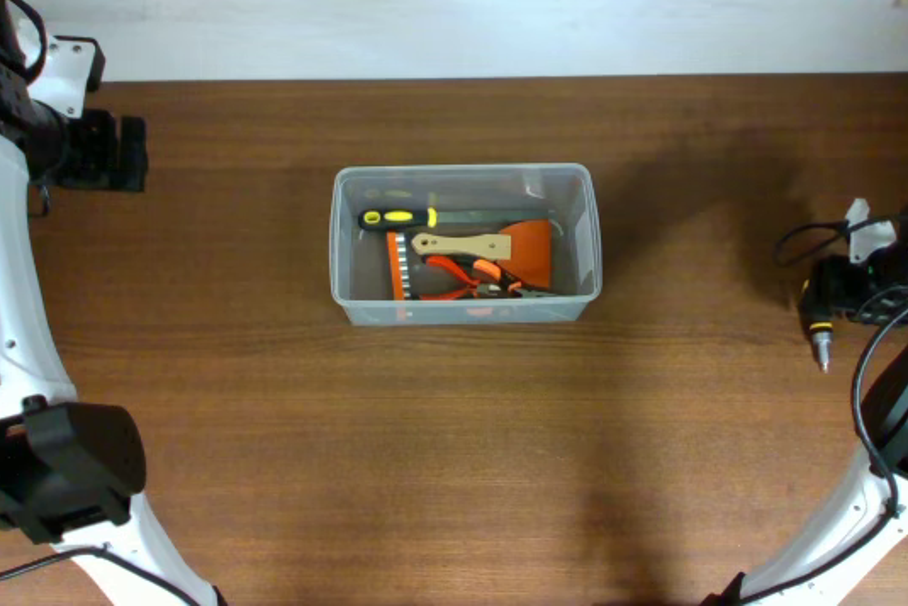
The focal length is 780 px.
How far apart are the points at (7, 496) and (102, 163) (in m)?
0.300
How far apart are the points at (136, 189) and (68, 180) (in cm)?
5.4
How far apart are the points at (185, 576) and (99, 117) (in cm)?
39.4
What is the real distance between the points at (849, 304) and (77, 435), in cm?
78.4
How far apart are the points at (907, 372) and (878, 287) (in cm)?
29.5
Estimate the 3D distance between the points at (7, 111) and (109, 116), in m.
0.159
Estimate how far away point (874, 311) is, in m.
0.859
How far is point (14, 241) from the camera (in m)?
0.485
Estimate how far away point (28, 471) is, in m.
0.498
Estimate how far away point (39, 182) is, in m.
0.658
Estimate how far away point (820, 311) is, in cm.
88.3
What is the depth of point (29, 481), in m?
0.498
